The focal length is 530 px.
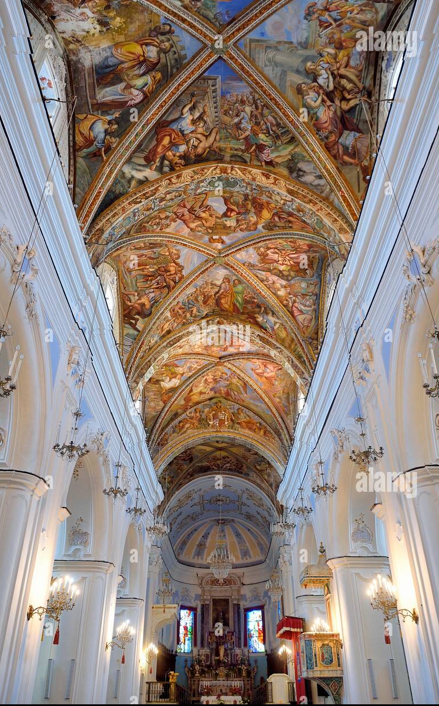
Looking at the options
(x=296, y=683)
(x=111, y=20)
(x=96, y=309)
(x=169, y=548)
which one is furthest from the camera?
(x=169, y=548)

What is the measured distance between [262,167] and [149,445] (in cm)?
1154

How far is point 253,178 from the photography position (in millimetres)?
11837

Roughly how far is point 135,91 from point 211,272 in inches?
229

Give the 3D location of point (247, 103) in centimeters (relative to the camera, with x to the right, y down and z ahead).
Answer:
(56, -502, 1065)

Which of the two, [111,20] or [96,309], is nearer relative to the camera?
[111,20]

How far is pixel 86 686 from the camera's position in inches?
418

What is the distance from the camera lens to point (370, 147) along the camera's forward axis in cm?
1002

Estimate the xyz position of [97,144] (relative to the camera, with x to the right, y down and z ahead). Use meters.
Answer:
(-2.39, -4.08, 10.37)

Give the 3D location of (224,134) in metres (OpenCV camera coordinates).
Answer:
(0.10, -4.66, 11.27)

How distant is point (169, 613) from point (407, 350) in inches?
676

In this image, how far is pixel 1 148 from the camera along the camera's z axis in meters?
6.75

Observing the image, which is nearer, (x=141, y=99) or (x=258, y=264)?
(x=141, y=99)

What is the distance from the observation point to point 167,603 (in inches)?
1066

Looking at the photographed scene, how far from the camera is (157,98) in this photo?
10183mm

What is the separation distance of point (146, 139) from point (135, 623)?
14.1 m

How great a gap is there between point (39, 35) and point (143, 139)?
2.67 metres

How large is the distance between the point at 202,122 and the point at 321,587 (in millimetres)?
13293

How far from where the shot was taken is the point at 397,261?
8.25 metres

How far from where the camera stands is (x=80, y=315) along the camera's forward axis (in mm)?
10139

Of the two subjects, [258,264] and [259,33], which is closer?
[259,33]

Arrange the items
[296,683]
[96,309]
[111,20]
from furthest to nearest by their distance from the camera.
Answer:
[296,683] → [96,309] → [111,20]

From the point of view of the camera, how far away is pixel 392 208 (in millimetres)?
8182
